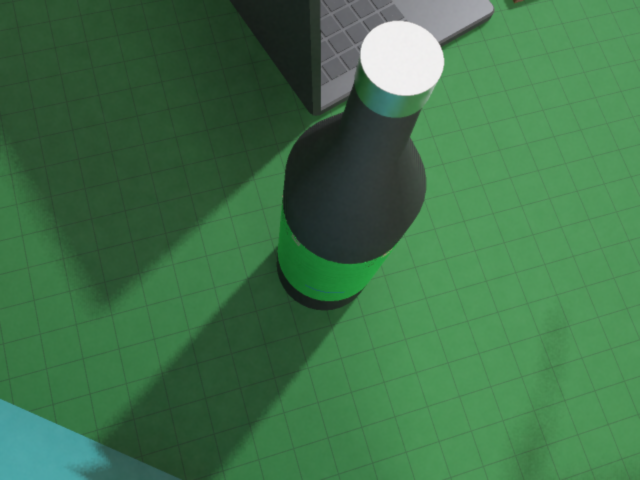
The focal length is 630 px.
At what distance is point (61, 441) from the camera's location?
0.393 meters

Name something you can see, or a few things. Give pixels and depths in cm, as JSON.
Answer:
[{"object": "bottle", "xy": [358, 173], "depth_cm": 28.7}]

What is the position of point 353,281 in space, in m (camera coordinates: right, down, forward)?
(0.022, 0.027, 0.409)

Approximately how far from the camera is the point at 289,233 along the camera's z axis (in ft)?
1.217

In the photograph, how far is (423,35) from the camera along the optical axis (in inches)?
9.06

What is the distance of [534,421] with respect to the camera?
1.620 feet

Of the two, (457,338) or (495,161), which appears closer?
(457,338)

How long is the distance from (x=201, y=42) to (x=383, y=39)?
0.372 metres

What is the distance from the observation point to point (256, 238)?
516 mm

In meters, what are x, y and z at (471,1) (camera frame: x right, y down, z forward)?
(0.140, -0.220, 0.585)

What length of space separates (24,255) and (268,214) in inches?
7.60

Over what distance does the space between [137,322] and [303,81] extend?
0.750ft

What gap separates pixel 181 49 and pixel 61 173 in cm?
15.0

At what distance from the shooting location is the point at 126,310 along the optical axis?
49.0 centimetres

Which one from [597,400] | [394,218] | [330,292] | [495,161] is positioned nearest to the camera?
[394,218]

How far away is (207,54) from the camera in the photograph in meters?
0.559

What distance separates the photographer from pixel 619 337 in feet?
1.703

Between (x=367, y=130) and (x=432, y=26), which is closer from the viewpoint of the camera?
(x=367, y=130)
